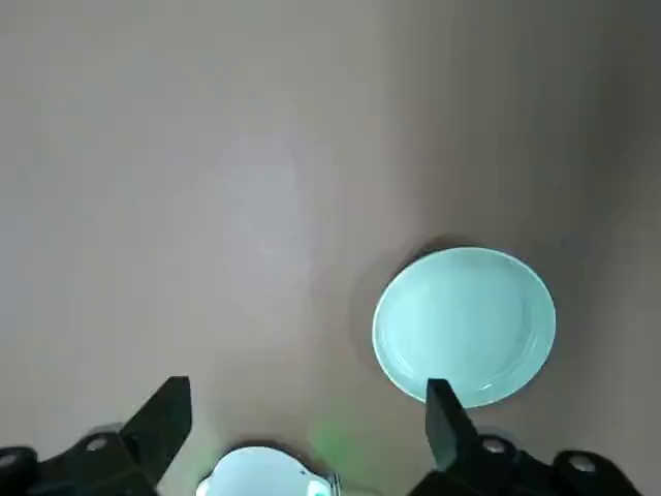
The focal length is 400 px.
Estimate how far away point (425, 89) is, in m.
0.388
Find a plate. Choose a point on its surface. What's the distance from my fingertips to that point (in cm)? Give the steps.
Where the fingertips would meet: pixel (311, 383), depth ≈ 15.6 cm
Plate: pixel (465, 317), depth ≈ 44.9 cm
Ahead = object depth - fingertip depth = 44.9 - 15.6 = 29.3 cm
Right of the fingertips ≈ 15.7 cm
Down from the fingertips ≈ 2.1 cm
Distance = √(ahead² + right² + down²) = √(29.3² + 15.7² + 2.1²) = 33.3 cm
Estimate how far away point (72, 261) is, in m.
0.474
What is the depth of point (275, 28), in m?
0.382
